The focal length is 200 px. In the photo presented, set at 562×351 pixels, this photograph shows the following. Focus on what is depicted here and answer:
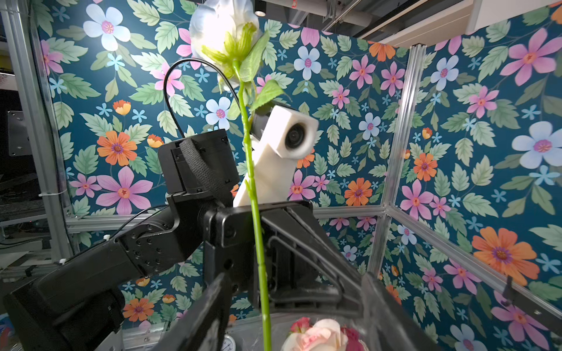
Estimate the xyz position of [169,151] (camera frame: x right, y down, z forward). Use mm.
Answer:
(-125, -19, 202)

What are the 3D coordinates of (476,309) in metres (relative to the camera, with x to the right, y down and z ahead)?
(0.477, 0.333, 0.505)

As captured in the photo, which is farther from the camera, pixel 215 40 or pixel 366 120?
pixel 366 120

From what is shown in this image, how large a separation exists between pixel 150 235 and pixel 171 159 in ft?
0.26

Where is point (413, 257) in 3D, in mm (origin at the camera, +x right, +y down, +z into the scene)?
(430, 280, 686)

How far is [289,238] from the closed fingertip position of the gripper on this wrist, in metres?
0.04

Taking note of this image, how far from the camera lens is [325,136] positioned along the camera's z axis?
667 mm

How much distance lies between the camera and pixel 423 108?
2.149 feet

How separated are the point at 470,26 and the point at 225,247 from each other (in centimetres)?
88.4

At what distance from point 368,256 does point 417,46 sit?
769 mm

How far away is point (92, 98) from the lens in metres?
0.48

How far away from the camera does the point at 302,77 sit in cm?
59.6

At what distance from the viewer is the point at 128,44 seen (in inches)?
18.55

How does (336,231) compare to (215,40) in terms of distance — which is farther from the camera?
(336,231)

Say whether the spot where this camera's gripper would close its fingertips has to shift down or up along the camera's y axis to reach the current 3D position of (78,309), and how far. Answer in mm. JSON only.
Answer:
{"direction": "down", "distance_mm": 111}

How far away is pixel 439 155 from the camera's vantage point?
1.965 ft

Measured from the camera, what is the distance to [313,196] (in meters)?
0.71

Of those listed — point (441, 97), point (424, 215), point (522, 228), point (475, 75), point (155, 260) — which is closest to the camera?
point (155, 260)

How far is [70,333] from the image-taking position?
0.24m

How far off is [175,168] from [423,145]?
722mm

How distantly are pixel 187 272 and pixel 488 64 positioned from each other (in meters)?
1.03

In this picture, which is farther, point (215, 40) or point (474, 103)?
point (474, 103)

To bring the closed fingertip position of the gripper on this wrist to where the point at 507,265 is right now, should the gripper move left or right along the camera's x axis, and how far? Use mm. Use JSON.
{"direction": "right", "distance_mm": 486}

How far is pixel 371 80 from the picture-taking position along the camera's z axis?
0.66 m

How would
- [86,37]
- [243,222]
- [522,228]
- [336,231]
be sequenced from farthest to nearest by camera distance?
[336,231], [86,37], [522,228], [243,222]

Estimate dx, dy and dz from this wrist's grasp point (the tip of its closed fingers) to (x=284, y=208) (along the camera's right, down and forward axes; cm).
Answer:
(-0.5, -2.2, 6.6)

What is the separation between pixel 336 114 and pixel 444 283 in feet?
1.90
